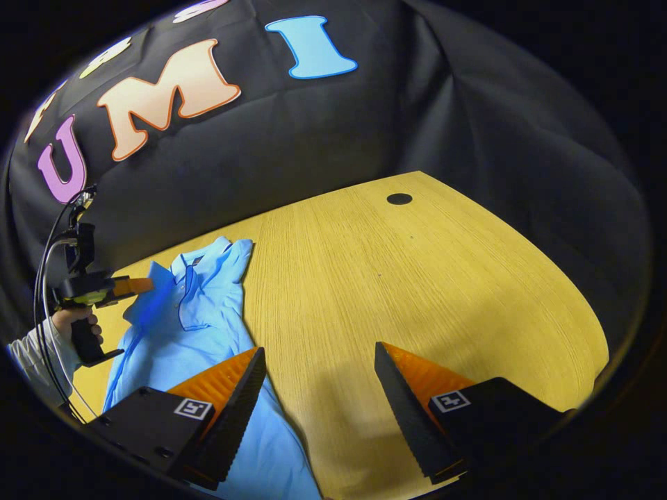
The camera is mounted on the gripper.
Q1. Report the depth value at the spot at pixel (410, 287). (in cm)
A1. 26.9 cm

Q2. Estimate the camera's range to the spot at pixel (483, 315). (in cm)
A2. 20.8 cm

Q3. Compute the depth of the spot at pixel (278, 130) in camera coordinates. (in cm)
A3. 41.6 cm

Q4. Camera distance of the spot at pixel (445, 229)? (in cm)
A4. 34.3 cm

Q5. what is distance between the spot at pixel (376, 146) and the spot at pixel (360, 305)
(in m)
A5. 0.446 m

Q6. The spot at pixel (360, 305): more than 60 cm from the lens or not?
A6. no

